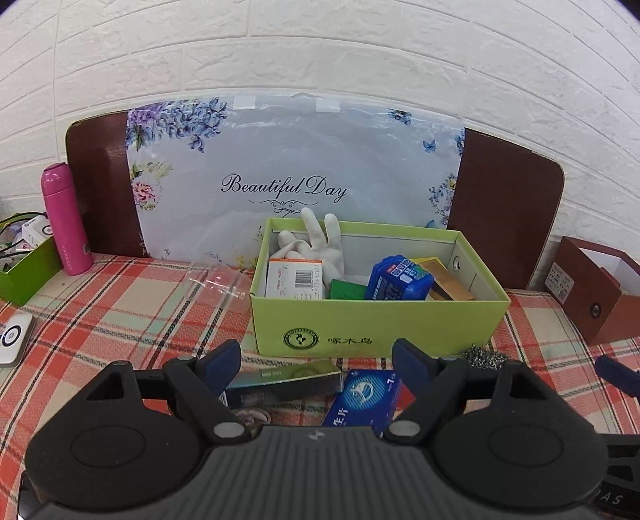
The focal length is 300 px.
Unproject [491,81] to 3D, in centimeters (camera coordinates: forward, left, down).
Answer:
(30.1, -24.8, -26.7)

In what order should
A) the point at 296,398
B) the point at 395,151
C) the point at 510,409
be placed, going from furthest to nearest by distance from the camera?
the point at 395,151
the point at 296,398
the point at 510,409

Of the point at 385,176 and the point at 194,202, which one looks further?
the point at 194,202

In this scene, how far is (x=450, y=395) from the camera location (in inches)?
2.91

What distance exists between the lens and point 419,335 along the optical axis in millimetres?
296

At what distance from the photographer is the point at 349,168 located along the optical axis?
369 mm

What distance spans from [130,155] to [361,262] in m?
0.383

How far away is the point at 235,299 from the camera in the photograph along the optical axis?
38.2 cm

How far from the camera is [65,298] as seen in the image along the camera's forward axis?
1.123ft

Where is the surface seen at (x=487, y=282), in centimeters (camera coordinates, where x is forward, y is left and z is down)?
(31.9, -20.8, 1.4)

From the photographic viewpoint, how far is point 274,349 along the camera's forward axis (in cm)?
30.3

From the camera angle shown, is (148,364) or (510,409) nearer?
(510,409)

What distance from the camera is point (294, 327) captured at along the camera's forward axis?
11.15 inches

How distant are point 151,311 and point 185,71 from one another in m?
0.336

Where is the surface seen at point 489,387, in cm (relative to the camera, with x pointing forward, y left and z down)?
(8.3, -5.9, 4.0)

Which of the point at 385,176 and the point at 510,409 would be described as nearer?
the point at 510,409

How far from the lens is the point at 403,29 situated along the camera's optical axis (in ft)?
0.914

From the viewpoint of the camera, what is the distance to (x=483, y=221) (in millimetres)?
395

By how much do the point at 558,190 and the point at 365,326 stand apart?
0.402m

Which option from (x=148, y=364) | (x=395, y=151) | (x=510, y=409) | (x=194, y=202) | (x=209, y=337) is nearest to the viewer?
(x=510, y=409)

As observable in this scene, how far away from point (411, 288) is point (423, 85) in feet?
0.880

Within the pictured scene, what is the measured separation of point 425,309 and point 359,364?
0.311 feet

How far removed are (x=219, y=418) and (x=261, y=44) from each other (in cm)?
41.0
